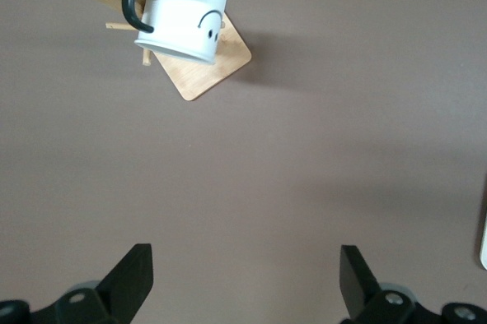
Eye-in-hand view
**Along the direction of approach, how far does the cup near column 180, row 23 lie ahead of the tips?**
Roughly 19.5cm.

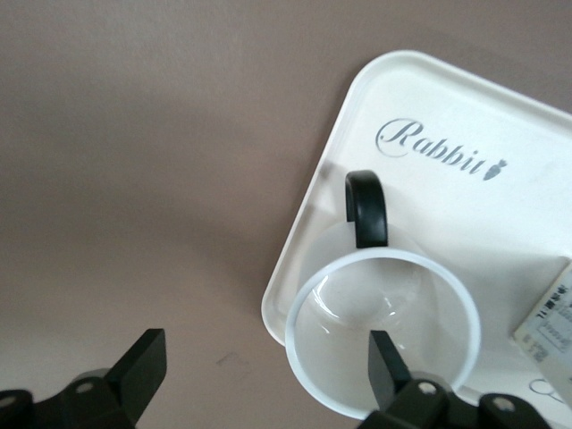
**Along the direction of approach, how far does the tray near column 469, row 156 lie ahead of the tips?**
Roughly 7.3cm.

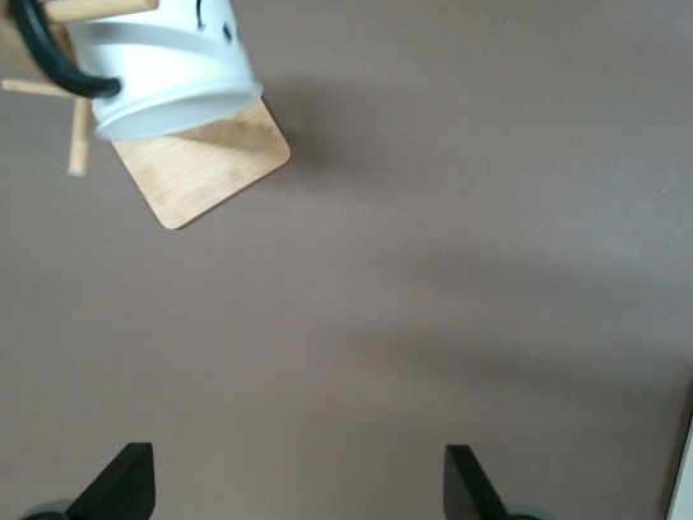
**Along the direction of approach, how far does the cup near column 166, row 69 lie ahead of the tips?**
Roughly 9.3cm.

